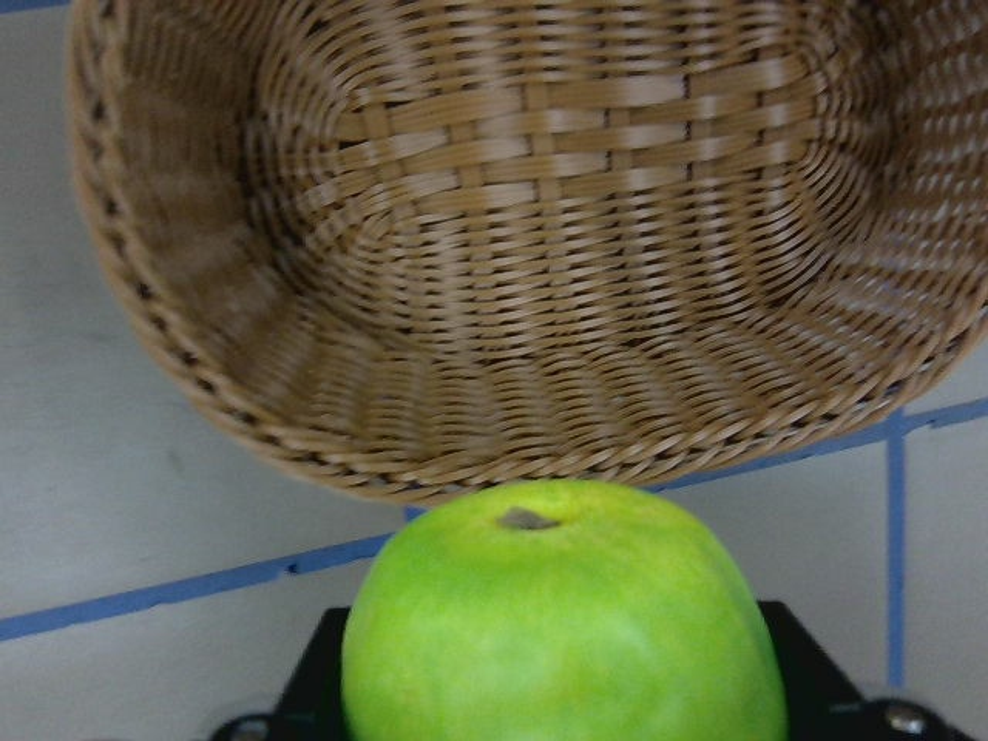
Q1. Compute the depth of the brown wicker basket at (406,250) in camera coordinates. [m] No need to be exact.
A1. 0.28

